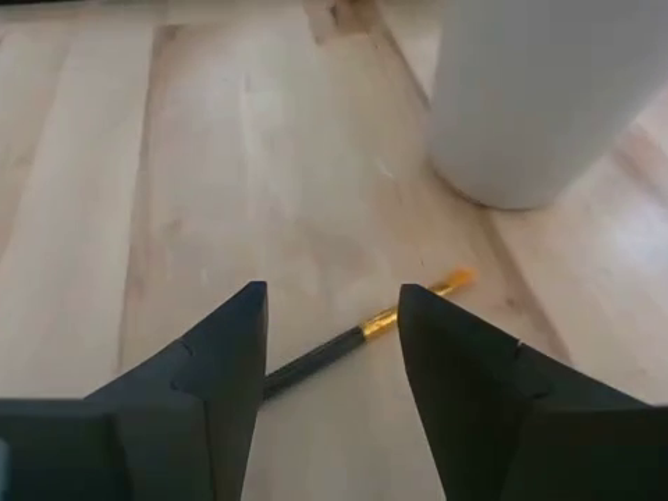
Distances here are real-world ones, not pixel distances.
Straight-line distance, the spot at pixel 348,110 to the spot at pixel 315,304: 10.8 centimeters.
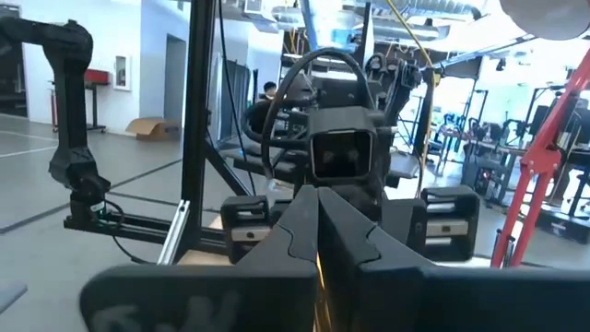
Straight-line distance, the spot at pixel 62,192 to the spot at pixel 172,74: 355.6 centimeters.
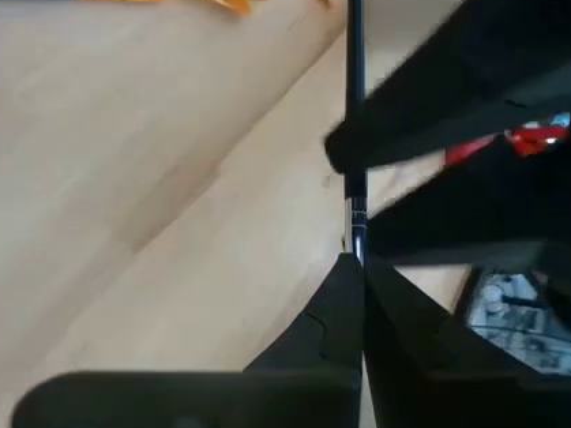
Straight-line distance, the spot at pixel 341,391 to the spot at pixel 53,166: 19.5 centimeters.
